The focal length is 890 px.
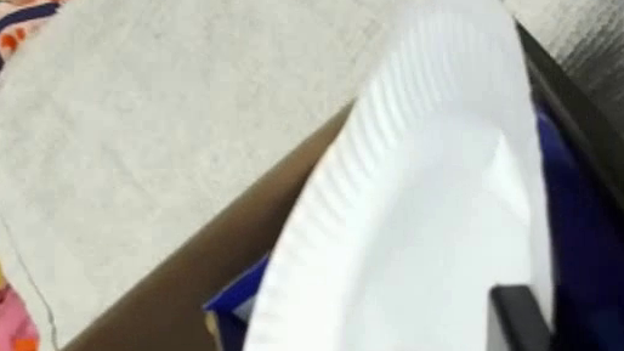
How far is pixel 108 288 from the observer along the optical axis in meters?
0.505

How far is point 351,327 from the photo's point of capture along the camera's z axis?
0.261 meters

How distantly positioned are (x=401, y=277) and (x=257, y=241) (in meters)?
0.109

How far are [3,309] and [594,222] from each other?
54.3 cm

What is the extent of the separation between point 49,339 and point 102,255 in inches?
2.17

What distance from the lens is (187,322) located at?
376 mm

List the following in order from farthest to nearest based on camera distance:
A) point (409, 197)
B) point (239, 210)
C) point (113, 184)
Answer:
point (113, 184) → point (239, 210) → point (409, 197)

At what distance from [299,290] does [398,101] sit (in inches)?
2.66

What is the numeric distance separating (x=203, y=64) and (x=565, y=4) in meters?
0.219

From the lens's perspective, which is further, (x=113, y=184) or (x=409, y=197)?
(x=113, y=184)

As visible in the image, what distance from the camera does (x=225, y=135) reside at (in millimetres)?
500

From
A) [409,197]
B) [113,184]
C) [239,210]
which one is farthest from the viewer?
[113,184]

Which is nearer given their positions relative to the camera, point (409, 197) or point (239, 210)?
point (409, 197)

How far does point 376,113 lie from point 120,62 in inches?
12.69

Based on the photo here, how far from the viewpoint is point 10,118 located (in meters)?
0.610

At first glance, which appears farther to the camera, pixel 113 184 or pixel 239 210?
pixel 113 184

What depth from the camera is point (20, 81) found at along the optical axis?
617 millimetres

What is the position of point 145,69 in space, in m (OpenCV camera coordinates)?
(-0.099, -0.062, 0.554)

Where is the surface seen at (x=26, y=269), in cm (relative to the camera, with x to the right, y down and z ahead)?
(-17.2, 5.8, 55.4)

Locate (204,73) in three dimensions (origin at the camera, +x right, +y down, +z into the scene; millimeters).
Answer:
(-60, -57, 523)

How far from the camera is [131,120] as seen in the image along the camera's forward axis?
548 mm

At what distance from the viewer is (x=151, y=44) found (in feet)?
1.827

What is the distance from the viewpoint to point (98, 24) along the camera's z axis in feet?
1.927
